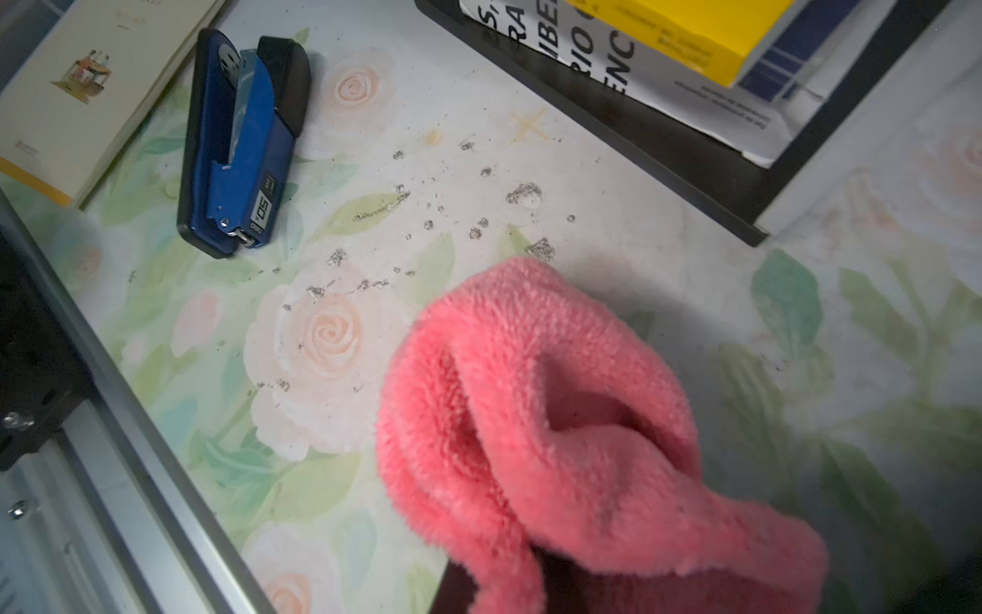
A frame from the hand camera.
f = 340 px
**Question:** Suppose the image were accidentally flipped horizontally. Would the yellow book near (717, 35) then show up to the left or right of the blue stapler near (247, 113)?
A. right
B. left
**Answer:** B. left

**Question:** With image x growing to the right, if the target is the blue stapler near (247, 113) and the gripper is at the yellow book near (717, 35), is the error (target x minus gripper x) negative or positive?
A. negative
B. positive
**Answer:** A. negative

